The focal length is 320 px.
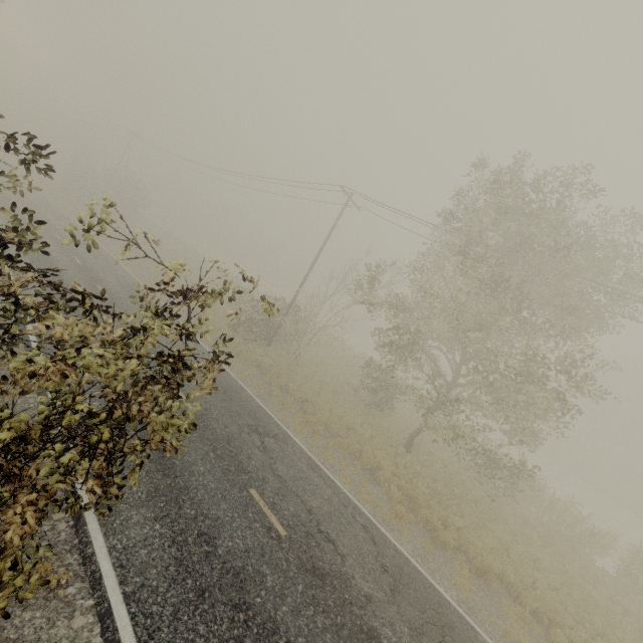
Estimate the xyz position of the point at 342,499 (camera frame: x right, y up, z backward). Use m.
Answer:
(0.66, -5.75, -10.37)

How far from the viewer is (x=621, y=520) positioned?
27484mm

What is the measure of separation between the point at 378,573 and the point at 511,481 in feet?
31.3

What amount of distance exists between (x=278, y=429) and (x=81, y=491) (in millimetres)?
6934

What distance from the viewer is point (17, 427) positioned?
2.99 metres

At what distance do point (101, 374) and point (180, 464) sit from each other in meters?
6.04

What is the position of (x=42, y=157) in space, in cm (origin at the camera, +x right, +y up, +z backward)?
(-358, 211, -412)

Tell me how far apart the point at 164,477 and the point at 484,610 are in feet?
31.5

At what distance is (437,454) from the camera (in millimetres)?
19125

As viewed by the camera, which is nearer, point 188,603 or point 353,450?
point 188,603

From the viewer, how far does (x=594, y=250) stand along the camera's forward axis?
43.6ft

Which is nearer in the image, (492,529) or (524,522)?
(492,529)

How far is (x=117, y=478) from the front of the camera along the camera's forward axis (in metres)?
4.16

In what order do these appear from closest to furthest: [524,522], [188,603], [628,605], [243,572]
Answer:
[188,603]
[243,572]
[628,605]
[524,522]

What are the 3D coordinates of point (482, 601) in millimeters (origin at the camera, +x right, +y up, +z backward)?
(4730, -8207, -9430)

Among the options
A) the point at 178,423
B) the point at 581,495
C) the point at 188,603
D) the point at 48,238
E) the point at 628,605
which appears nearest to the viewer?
the point at 178,423

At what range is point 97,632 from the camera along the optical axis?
188 inches

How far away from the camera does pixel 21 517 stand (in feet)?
11.2

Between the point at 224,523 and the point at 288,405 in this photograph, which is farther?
the point at 288,405

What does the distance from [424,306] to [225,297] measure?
20582 millimetres

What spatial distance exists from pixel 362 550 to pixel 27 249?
9.71 meters

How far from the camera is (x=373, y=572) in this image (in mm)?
8102

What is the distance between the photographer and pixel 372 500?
11508 mm
